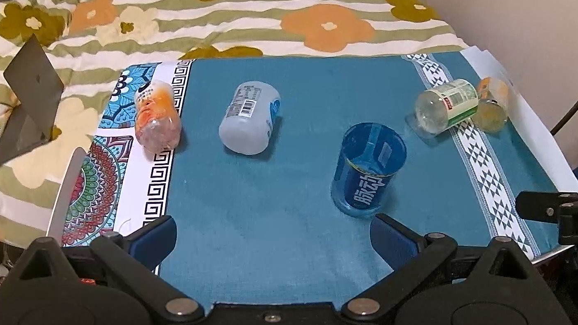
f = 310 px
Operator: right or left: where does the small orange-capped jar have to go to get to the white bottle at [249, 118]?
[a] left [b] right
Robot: [a] left
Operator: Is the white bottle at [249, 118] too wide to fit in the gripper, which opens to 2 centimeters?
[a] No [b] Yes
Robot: [b] Yes
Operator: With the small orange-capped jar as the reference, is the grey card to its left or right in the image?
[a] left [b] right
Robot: [a] left
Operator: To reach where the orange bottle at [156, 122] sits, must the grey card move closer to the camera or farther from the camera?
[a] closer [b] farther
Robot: [a] closer
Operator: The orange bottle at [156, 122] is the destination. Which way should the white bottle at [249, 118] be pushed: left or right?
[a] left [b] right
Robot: [a] left
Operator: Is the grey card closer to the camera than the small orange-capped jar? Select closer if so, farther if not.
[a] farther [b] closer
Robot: [a] farther
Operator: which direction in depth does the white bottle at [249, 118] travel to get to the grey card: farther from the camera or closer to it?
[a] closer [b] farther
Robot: [b] farther
